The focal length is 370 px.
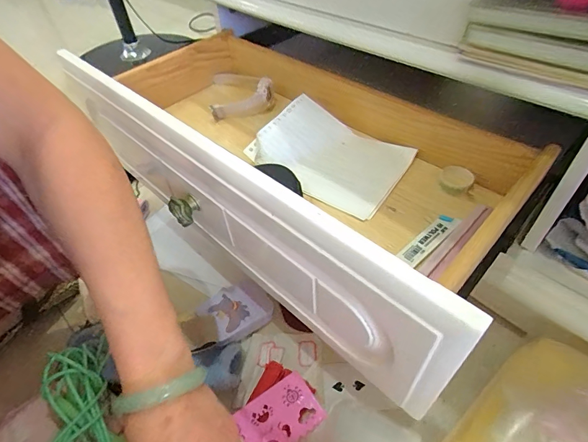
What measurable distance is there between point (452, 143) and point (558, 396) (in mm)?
272

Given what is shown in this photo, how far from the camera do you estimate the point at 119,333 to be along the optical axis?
0.872 feet

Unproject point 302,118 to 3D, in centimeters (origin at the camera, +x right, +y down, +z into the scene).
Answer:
(1.2, -13.3, 47.5)

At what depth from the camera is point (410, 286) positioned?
0.206 metres

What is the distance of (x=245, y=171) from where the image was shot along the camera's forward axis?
27.9 cm

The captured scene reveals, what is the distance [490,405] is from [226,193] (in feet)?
1.102

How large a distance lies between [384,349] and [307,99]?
1.126ft

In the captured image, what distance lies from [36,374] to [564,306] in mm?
653

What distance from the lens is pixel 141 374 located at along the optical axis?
0.262 meters

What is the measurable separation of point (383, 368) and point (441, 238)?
0.467 ft

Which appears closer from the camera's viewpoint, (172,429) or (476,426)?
(172,429)

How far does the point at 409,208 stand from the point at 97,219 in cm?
30.0

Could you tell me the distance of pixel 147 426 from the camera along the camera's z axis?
24.7 cm

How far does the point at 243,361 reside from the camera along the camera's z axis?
1.521ft

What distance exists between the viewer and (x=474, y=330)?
18.8 centimetres

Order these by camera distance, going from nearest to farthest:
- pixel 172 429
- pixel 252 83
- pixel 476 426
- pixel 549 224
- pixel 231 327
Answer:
1. pixel 172 429
2. pixel 476 426
3. pixel 549 224
4. pixel 231 327
5. pixel 252 83

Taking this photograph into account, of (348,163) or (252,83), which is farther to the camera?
(252,83)

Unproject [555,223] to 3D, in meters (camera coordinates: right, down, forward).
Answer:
(0.275, 0.003, 0.385)

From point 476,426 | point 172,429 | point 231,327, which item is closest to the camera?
point 172,429

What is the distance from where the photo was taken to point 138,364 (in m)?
0.263

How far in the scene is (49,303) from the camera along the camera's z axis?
1.680ft

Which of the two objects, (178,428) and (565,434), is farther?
(565,434)

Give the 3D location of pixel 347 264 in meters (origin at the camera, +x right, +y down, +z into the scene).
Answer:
(0.034, 0.028, 0.234)
